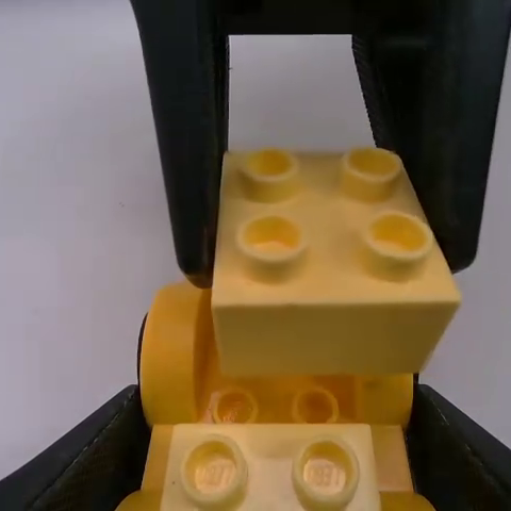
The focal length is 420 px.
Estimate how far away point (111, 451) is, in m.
0.064
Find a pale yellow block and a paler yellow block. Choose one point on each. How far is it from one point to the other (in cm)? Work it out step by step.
Pale yellow block: pixel (253, 467), depth ≈ 6.0 cm
Paler yellow block: pixel (333, 281), depth ≈ 5.7 cm
Difference across the image ≈ 2.9 cm
Depth difference = 6.0 - 5.7 = 0.3 cm
Straight-line distance = √(difference across the image² + depth difference²) = √(2.9² + 0.3²) = 2.9 cm
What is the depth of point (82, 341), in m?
0.123
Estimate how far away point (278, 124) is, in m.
0.191
